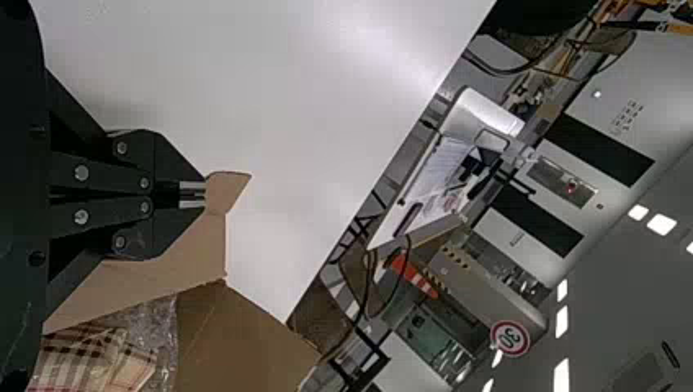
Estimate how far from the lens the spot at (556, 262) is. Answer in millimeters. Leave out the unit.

8885

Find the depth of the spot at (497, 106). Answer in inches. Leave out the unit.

50.7

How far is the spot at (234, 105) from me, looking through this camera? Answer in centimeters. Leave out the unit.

29.7

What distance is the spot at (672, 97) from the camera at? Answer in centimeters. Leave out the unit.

757.6

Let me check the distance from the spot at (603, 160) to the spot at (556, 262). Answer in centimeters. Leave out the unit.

269.8

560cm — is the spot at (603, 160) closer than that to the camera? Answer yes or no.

No.

